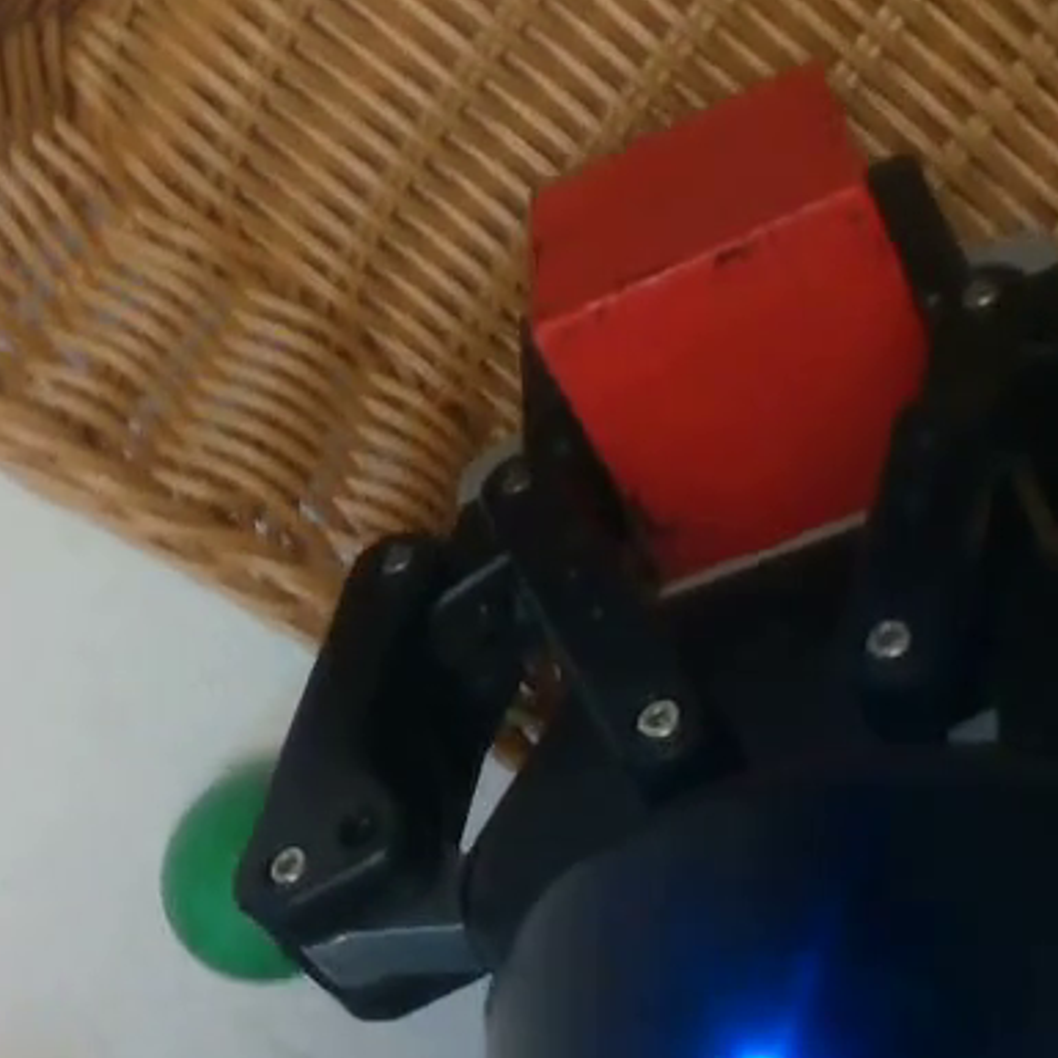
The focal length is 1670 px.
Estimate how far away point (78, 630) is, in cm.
34.3
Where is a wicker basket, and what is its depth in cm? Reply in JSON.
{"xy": [133, 160], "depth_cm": 28.7}
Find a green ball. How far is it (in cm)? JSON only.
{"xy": [212, 836], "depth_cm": 33.3}
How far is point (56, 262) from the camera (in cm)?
27.8
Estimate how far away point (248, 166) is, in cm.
28.8
